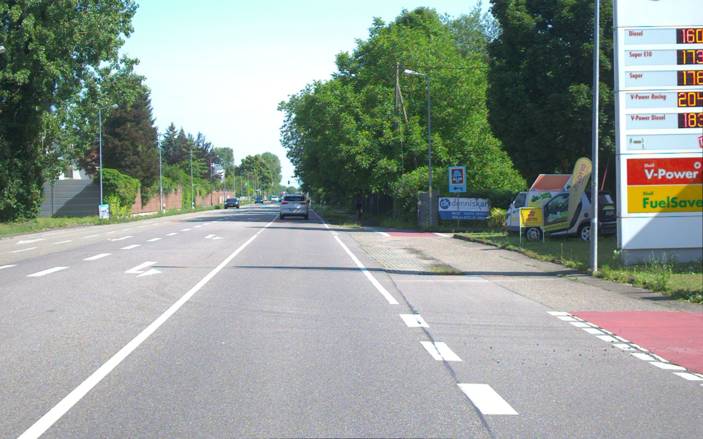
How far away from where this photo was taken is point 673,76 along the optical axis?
24.0 m

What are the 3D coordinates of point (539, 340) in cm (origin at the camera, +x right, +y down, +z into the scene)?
(201, 132, 1328)

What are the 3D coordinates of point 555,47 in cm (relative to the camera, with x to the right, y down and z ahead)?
(878, -709, 5323)

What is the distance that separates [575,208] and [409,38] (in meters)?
39.6

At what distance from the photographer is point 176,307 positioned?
1661cm

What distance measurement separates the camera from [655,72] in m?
24.0

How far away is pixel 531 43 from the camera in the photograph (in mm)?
54503

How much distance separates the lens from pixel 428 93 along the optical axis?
75946 millimetres

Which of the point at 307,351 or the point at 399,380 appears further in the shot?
the point at 307,351

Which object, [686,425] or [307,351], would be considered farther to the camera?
[307,351]

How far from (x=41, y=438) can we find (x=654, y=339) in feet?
25.6

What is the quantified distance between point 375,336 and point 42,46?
2593 inches

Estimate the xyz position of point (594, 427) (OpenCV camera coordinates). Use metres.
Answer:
(1.61, 1.39, 8.25)

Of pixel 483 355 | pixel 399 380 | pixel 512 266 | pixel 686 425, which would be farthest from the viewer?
pixel 512 266

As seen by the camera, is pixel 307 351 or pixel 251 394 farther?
pixel 307 351

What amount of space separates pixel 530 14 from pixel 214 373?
4562 centimetres

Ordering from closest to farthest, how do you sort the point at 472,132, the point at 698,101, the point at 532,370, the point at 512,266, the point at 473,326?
1. the point at 532,370
2. the point at 473,326
3. the point at 698,101
4. the point at 512,266
5. the point at 472,132

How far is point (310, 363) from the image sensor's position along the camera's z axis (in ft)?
36.6

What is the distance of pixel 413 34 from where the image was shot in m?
75.7

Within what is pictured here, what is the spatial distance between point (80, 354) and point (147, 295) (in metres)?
6.89

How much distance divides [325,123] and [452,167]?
11.2 metres

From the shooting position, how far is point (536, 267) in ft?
86.6

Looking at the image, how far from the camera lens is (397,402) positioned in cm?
895
